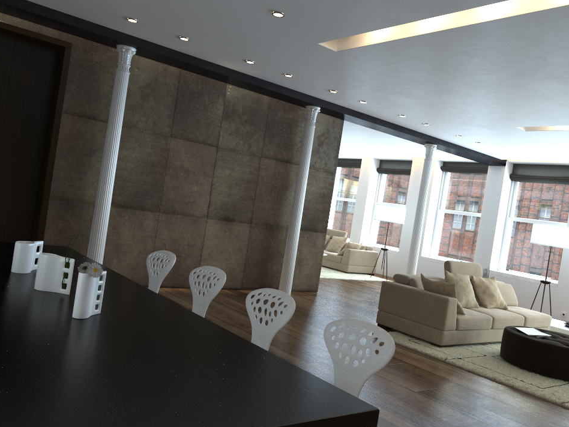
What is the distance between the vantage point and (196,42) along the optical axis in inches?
237

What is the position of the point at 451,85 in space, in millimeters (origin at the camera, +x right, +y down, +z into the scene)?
(1930, -1476, 6130)

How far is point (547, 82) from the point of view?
5.47m

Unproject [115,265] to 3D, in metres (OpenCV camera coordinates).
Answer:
(-2.13, 0.66, 6.74)

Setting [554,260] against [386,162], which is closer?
[554,260]

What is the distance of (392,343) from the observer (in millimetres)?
2307

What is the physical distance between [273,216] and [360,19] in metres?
4.08

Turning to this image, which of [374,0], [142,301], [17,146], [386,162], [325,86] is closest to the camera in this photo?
[142,301]

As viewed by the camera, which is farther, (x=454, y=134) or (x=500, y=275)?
(x=500, y=275)

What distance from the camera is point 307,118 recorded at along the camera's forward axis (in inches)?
320

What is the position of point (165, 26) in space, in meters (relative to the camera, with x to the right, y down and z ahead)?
(-1.25, -1.96, 5.61)

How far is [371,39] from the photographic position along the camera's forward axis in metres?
5.16

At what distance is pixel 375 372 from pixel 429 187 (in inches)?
429

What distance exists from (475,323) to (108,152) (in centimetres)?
478

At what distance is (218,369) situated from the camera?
180 cm

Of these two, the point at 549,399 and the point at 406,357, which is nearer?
the point at 549,399

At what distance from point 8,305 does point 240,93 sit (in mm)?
5795

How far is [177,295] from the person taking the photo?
22.2 ft

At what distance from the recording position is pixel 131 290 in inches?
115

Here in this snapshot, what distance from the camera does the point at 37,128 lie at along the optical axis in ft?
20.5

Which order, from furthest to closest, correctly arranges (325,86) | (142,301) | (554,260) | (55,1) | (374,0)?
(554,260), (325,86), (55,1), (374,0), (142,301)

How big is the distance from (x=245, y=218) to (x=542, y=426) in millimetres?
4900

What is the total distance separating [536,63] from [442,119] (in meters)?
3.10
